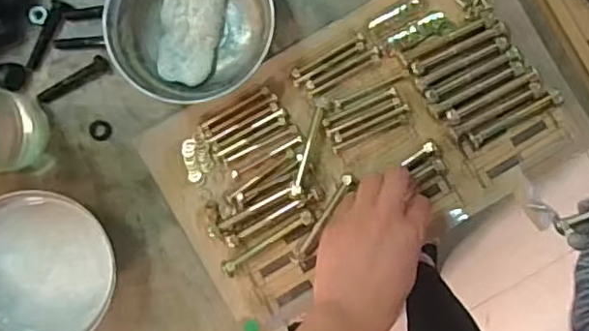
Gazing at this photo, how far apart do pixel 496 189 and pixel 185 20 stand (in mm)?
335

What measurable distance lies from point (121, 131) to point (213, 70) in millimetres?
114

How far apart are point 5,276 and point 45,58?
0.678 ft

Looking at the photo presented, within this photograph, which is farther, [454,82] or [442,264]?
[442,264]

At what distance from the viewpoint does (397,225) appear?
502mm

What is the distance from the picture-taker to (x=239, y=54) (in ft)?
1.96

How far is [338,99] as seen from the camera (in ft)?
1.94

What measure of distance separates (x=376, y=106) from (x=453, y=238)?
77.4 cm

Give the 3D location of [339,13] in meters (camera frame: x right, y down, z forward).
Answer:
(0.045, -0.149, 0.594)

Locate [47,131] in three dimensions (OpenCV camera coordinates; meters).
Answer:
(-0.235, -0.036, 0.637)

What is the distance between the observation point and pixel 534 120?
56.4 centimetres

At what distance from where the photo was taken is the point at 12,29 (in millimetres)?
632

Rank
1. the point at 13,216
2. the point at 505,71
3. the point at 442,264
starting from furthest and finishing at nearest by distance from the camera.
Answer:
the point at 442,264 > the point at 13,216 > the point at 505,71

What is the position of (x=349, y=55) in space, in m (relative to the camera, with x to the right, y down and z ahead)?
(0.054, -0.106, 0.588)

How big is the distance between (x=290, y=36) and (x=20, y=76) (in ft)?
0.86

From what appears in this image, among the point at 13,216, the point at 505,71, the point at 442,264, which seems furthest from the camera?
the point at 442,264

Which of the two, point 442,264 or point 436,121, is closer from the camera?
point 436,121

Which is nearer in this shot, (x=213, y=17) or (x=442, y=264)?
(x=213, y=17)

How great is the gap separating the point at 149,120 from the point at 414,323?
669 mm

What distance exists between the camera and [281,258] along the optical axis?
2.011ft

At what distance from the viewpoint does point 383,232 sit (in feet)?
1.65

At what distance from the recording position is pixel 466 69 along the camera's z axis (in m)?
0.57

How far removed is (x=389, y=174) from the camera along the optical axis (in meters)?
0.53
